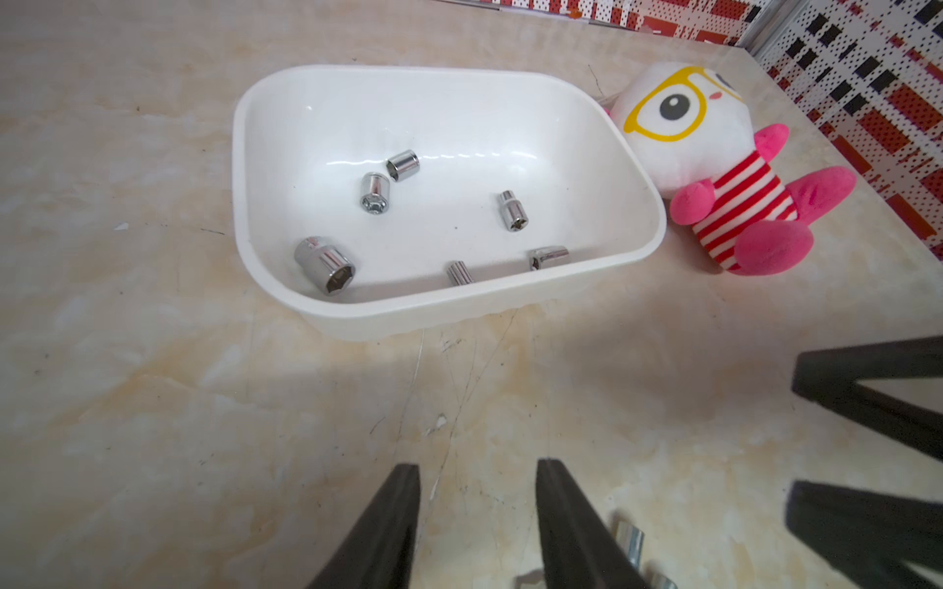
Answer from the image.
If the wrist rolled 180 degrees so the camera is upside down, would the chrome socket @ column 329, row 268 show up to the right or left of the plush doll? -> right
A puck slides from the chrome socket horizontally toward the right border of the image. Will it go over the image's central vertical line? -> yes
